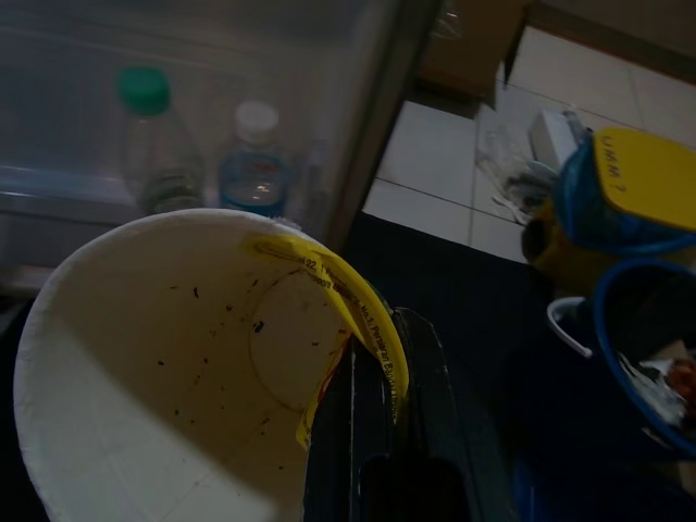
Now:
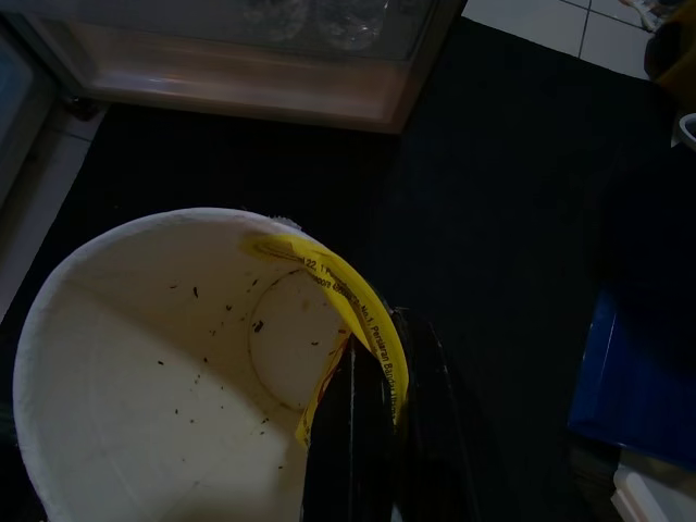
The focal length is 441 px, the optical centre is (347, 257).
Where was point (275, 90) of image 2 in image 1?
hidden
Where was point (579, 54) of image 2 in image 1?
[469, 244]
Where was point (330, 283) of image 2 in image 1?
moved
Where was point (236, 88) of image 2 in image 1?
hidden
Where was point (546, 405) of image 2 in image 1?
out of view
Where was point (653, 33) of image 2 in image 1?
[524, 226]
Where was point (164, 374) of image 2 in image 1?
moved
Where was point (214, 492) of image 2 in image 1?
moved
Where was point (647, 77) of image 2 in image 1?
[526, 261]
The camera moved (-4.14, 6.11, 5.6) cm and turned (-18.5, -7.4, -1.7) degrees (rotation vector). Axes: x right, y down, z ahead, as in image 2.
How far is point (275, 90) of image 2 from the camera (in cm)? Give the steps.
In image 1: hidden, so can't triangulate
Estimated depth ≈ 63.7 cm
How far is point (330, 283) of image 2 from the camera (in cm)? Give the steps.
In image 1: it moved, so can't triangulate
Estimated depth ≈ 7.5 cm
